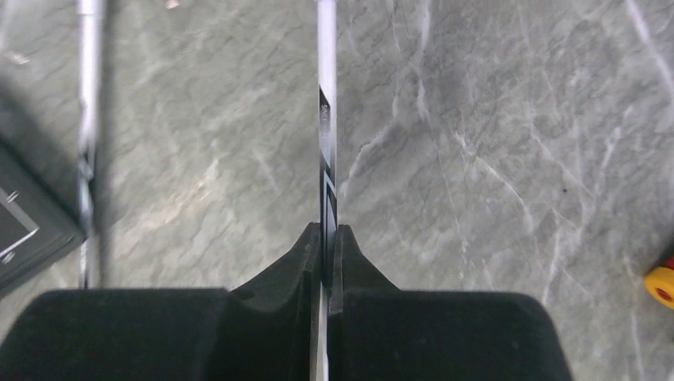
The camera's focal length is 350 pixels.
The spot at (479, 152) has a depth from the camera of 20.6 cm.
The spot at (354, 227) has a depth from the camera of 20.3 cm.
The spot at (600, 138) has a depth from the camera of 21.7 cm.
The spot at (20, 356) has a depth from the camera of 3.0 cm.
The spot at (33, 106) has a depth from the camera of 16.8 cm.
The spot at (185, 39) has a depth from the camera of 17.3 cm.
